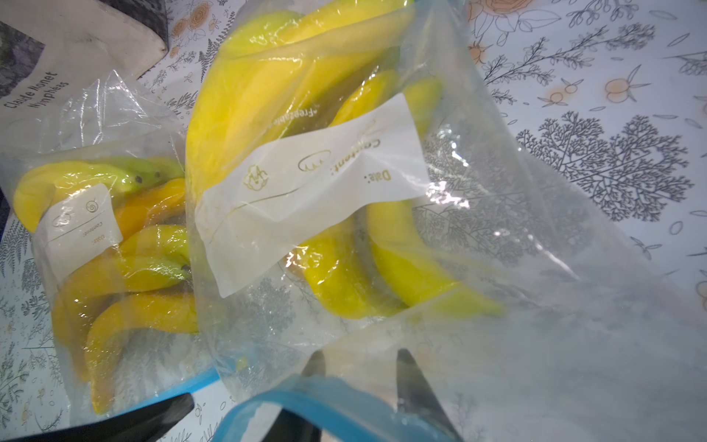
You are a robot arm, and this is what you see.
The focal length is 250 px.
camera to the banana at column 160, row 312 distance pls
I need it in m. 0.213
Need the left-right offset of the banana at column 160, row 312 wrt the fingertips. I need it in m. Positive means left. 0.171
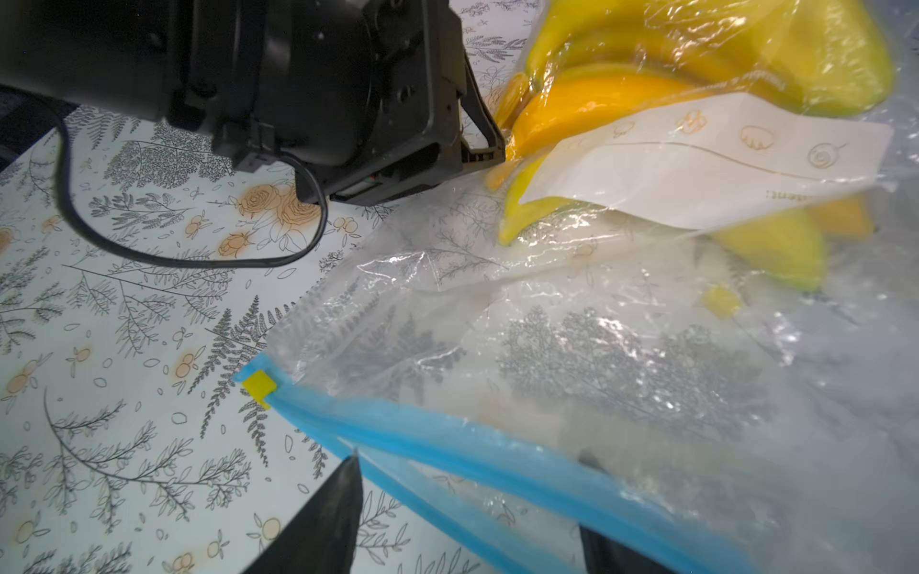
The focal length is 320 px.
camera to the white label at column 713, row 162 distance pls
I need it in m. 0.131
Need the left-right offset of the white label at column 713, row 162 wrt the fingertips. I need it in m. Positive means left. -0.100
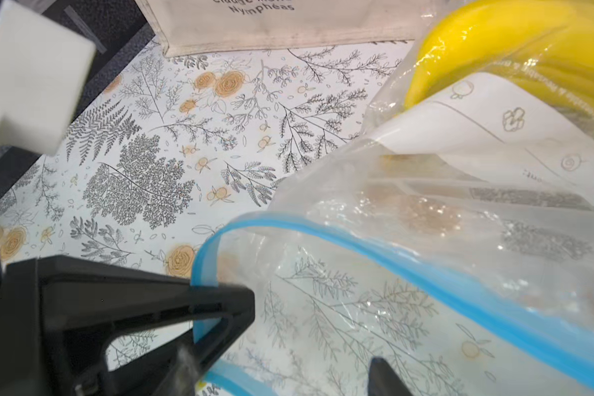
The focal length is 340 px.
camera to the white label distance pls
I need it in m. 0.173
Need the left-right offset of the white label wrt the fingertips. I need it in m. Count left as positive. -0.108
